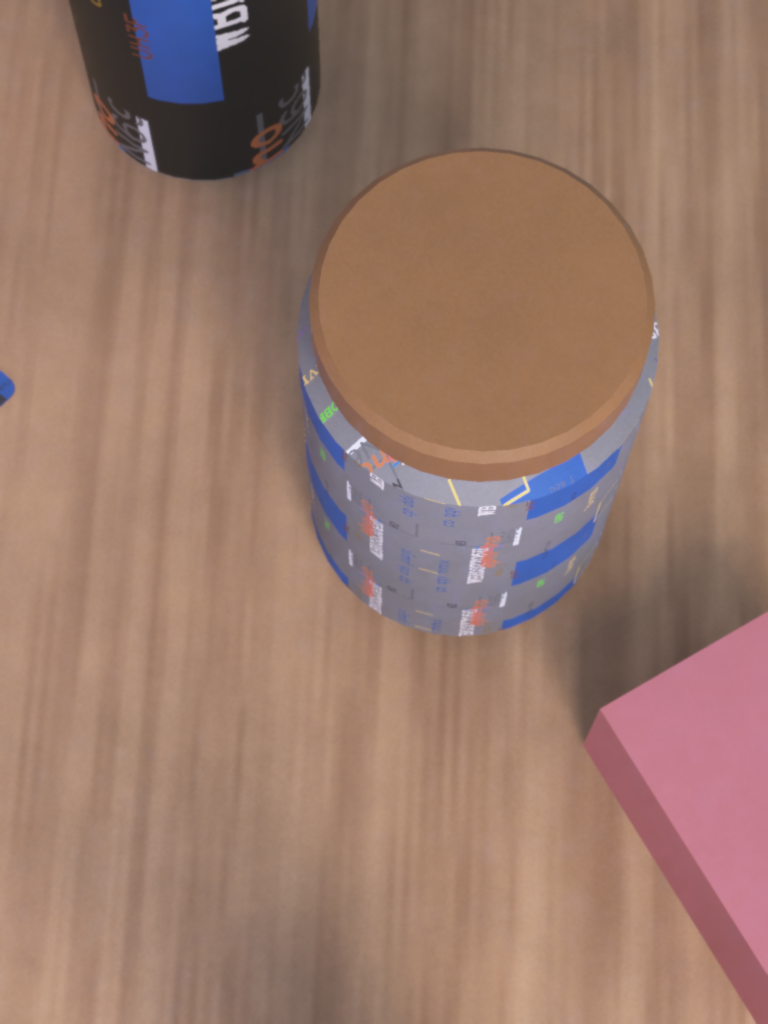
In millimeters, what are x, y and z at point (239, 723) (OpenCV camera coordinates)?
(-38, 55, 531)

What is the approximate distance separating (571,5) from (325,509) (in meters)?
0.195

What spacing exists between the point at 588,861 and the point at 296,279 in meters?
0.181

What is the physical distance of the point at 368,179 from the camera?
1.913ft

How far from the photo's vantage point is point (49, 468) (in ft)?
1.818

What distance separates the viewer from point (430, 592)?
1.637ft

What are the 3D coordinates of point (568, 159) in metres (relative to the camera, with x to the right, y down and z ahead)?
(0.053, -0.102, 0.586)

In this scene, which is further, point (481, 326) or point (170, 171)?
point (170, 171)

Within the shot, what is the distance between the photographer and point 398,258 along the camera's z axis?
43.2 cm

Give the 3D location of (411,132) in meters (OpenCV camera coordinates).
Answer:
(0.008, -0.110, 0.588)

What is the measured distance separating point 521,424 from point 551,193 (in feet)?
0.176

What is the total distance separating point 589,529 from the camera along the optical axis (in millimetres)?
490

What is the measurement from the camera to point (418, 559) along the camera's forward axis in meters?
0.477

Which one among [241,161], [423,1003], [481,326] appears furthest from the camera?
[241,161]

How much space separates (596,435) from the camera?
429 millimetres

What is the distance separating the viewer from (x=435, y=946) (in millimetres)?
513

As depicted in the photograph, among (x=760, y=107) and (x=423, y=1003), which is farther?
(x=760, y=107)

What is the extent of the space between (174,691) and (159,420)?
0.252 feet

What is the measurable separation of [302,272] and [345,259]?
0.471ft

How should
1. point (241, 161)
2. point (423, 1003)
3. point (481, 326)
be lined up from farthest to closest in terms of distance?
point (241, 161), point (423, 1003), point (481, 326)

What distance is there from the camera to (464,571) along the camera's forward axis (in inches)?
18.87

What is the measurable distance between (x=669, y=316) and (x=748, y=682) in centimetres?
12.3

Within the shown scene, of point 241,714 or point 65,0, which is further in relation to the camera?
point 65,0
